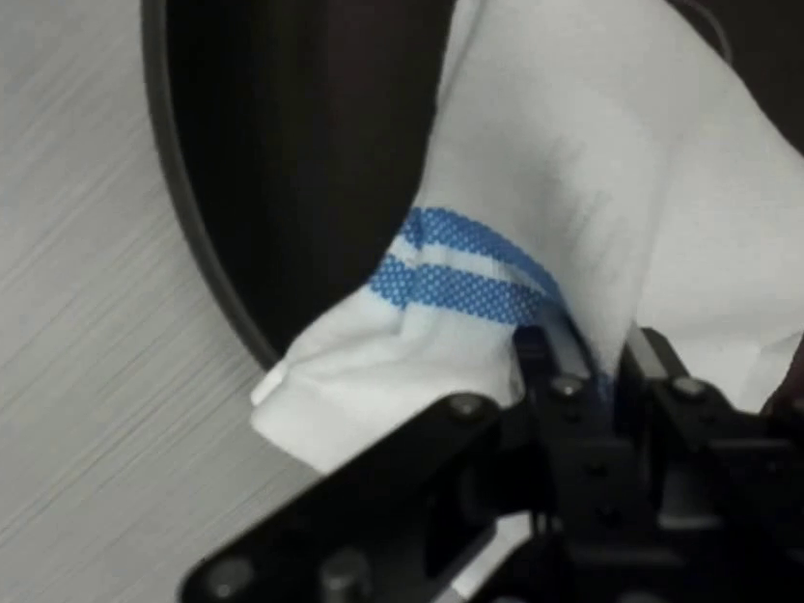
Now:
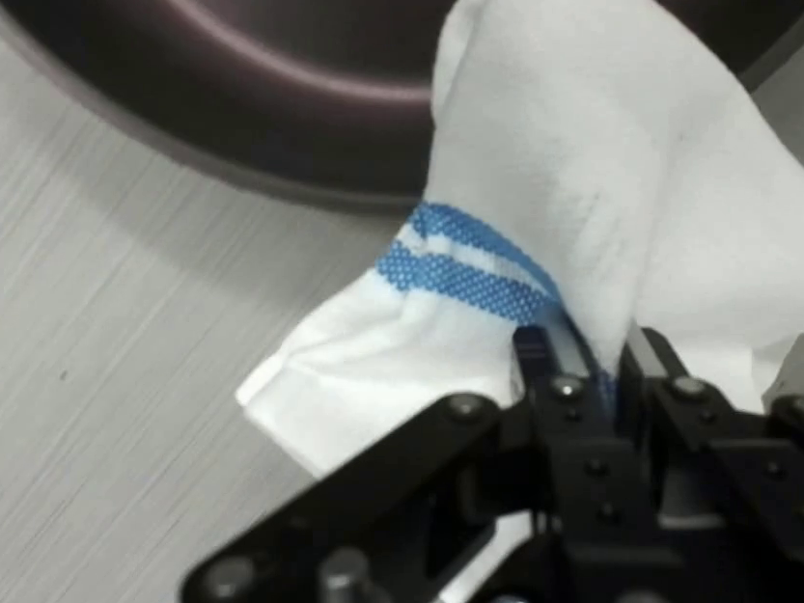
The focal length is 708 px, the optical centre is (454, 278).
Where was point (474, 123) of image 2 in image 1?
moved
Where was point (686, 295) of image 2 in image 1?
moved
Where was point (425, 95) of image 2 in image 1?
hidden
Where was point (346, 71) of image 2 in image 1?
hidden
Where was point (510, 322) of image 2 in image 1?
moved
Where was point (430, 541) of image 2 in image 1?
on the gripper
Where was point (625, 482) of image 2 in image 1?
on the gripper
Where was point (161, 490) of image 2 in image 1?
out of view
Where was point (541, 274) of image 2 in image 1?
moved
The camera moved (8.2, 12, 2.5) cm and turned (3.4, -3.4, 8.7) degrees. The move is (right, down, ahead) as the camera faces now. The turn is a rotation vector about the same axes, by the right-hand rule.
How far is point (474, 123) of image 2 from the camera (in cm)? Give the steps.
In image 1: it moved, so can't triangulate
Depth by eye: about 16.0 cm
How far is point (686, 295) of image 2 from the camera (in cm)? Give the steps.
In image 1: it moved, so can't triangulate
Depth by eye: about 16.5 cm
